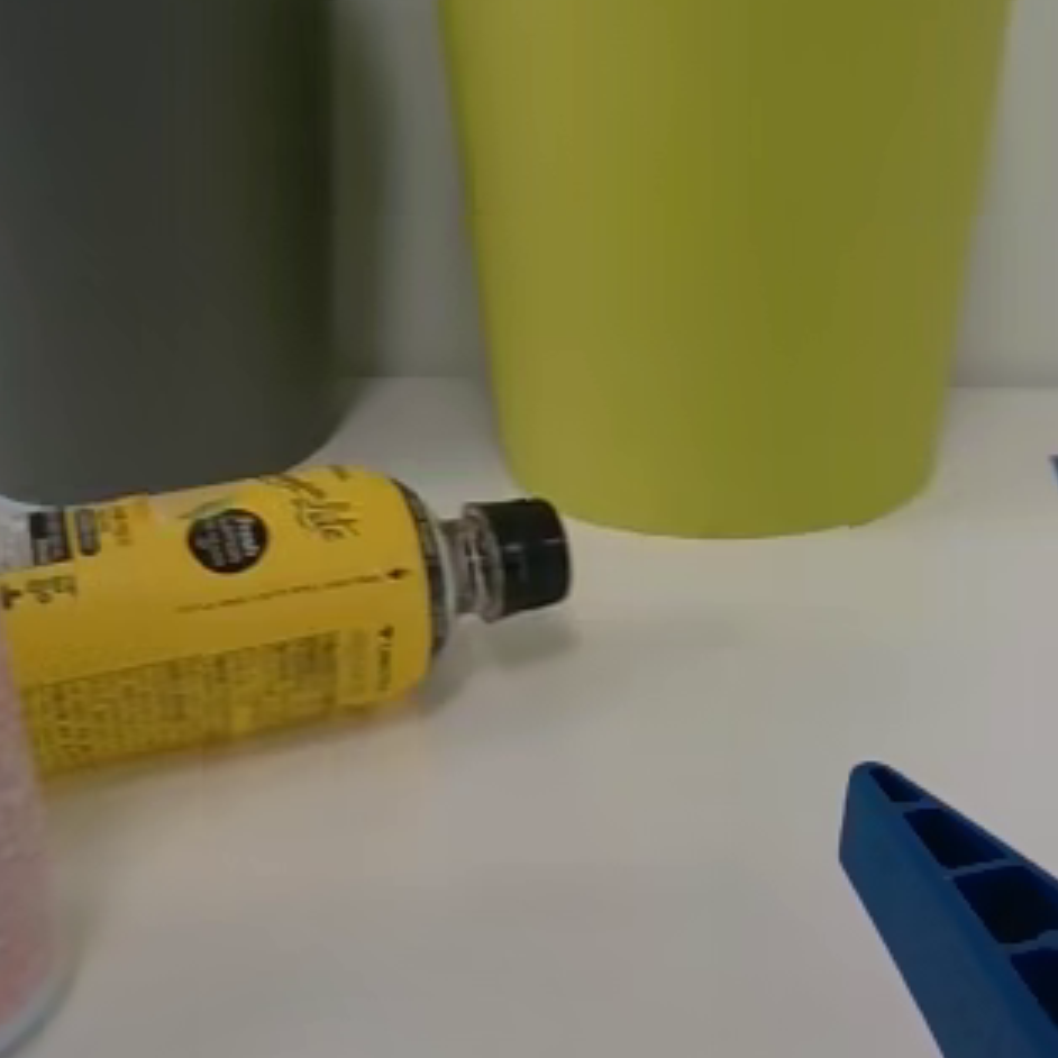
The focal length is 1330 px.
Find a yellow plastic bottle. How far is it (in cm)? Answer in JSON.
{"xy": [126, 628], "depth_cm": 31.2}
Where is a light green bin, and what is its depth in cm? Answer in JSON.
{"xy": [726, 119], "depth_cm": 39.2}
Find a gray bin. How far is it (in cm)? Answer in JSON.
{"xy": [109, 143], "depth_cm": 46.1}
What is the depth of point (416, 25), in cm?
58.3
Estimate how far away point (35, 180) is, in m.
0.466
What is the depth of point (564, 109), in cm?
41.1
